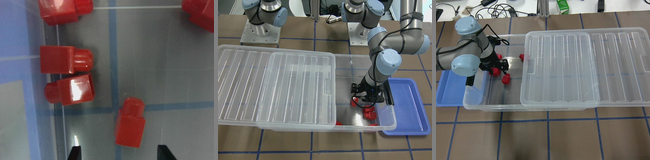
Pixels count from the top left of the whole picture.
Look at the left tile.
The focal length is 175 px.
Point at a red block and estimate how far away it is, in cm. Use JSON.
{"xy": [130, 122], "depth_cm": 20.8}
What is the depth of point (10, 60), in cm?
15.7
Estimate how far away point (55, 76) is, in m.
0.21
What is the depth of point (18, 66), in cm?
16.7
